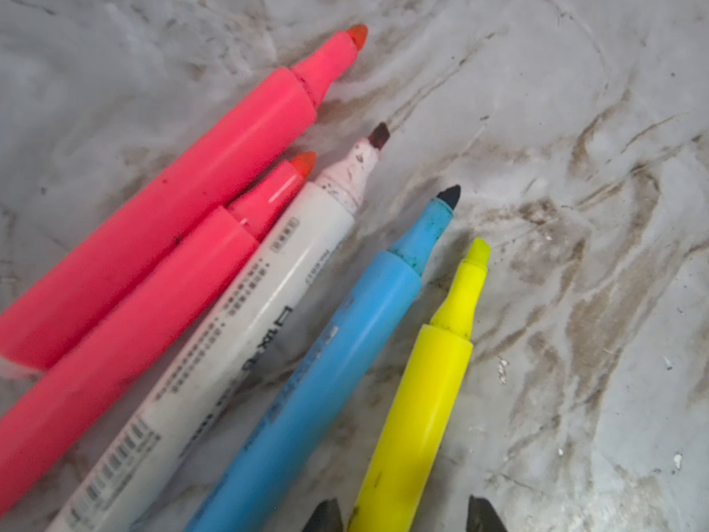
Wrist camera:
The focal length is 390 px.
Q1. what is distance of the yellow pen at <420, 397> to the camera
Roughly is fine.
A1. It's roughly 9 cm from the lens.

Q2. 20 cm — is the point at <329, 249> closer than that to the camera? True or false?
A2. true

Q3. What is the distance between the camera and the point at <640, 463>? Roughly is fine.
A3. Its depth is about 10 cm.

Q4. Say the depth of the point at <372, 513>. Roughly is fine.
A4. That's 9 cm.

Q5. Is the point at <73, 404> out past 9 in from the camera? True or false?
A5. false

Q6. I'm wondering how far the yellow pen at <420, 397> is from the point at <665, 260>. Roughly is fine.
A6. Looks like 9 cm.

